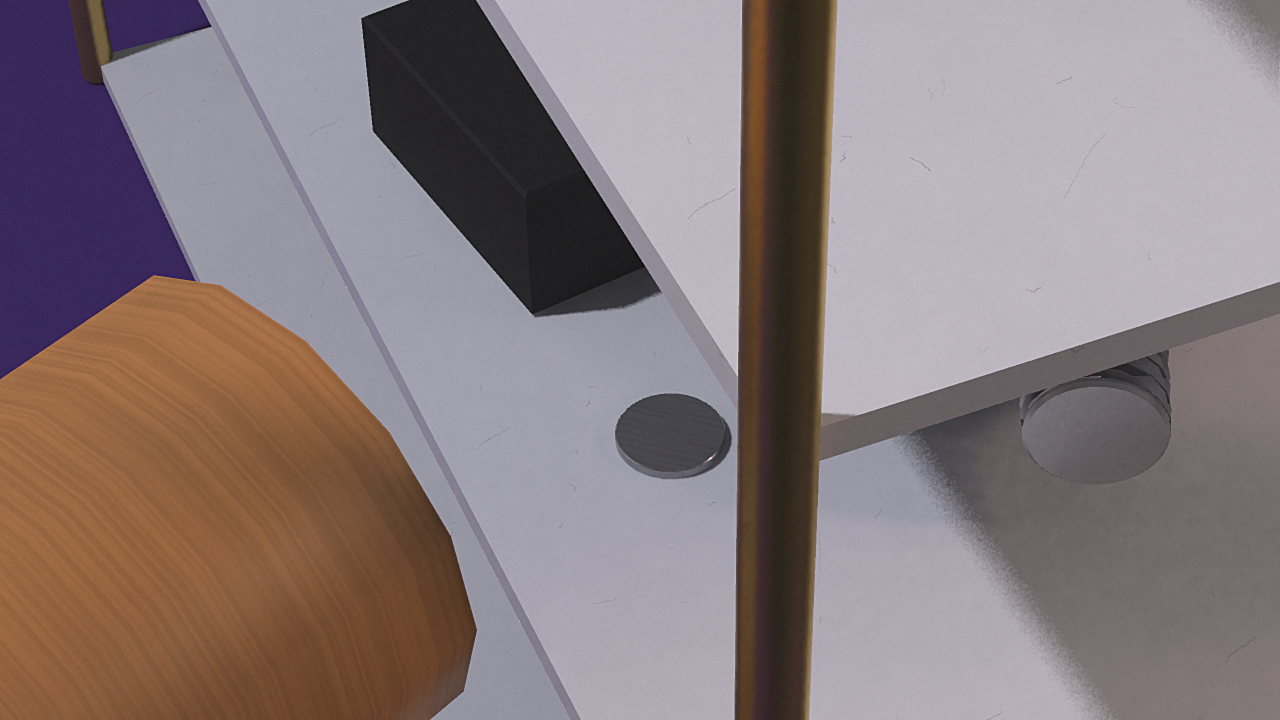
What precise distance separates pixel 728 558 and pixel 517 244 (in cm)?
7.8

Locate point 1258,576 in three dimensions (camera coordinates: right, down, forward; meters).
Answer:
(0.107, 0.038, 0.495)

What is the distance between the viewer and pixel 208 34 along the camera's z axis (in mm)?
831

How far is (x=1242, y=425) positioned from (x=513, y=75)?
6.01 inches

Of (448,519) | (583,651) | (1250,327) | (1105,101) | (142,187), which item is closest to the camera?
(1105,101)

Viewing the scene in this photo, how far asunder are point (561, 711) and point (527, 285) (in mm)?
142

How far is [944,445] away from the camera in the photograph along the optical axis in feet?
1.70

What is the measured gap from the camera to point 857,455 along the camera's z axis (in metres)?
0.52

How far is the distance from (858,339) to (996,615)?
0.509ft

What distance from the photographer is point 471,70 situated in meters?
0.55

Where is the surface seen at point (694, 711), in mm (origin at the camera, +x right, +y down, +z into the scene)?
(9, 59, 475)

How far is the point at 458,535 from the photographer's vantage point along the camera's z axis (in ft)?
2.25

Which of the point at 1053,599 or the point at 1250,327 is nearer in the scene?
the point at 1053,599

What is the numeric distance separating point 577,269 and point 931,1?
0.532ft

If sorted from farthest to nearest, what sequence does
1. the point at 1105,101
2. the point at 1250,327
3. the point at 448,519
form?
the point at 448,519, the point at 1250,327, the point at 1105,101

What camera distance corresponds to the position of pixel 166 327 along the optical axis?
338 millimetres

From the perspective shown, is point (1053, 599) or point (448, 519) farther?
point (448, 519)

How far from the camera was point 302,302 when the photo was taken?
0.75 meters

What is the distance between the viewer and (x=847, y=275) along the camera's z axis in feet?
1.16

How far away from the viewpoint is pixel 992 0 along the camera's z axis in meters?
0.39

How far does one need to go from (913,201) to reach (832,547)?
5.81 inches

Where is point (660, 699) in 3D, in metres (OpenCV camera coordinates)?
(0.003, 0.057, 0.477)

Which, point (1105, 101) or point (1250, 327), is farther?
point (1250, 327)
